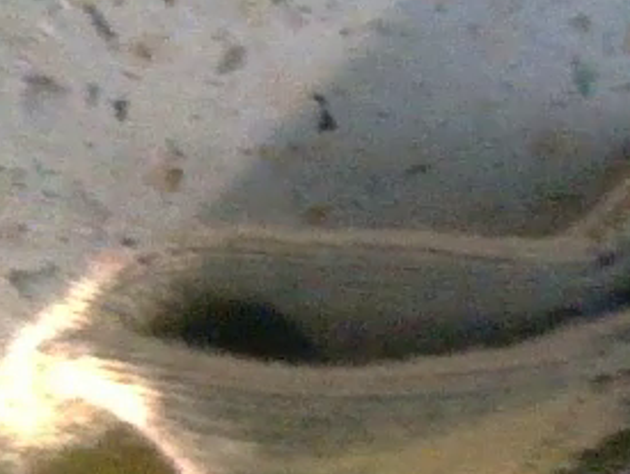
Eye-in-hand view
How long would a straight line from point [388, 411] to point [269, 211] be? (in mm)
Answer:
20mm.
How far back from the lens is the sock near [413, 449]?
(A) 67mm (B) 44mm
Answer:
A
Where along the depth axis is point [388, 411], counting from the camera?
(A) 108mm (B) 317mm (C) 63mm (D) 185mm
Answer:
C
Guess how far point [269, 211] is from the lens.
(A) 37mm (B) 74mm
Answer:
B
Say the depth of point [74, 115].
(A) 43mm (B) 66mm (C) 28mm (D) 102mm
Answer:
B
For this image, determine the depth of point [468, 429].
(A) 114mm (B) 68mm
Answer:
B
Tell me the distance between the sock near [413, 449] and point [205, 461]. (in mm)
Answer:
15mm.
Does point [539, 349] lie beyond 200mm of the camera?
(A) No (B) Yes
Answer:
A
